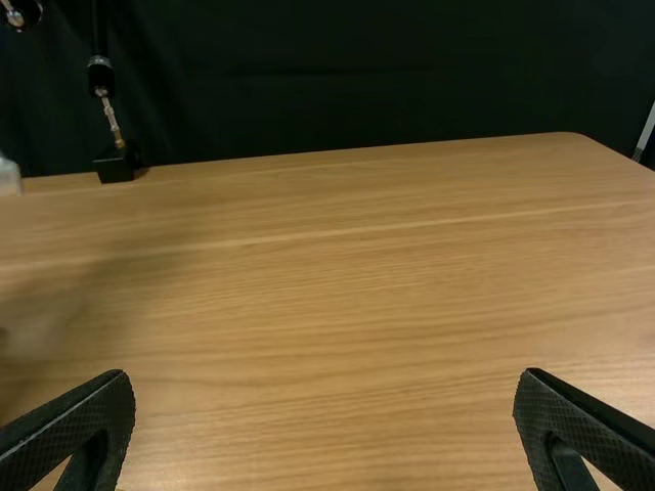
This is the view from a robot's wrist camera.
Question: The surface at (195, 277) and the surface at (73, 453): which of them is farther from the lens? Answer in JSON.
Answer: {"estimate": "surface at (195, 277)"}

Question: Who is nearer to the camera, the surface at (243, 122) or the surface at (105, 396)? Answer in JSON.
Answer: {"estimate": "surface at (105, 396)"}

Question: Can you tell how far the surface at (367, 31) is from the camera (mm)? Answer in JSON.
Answer: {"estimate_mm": 620}

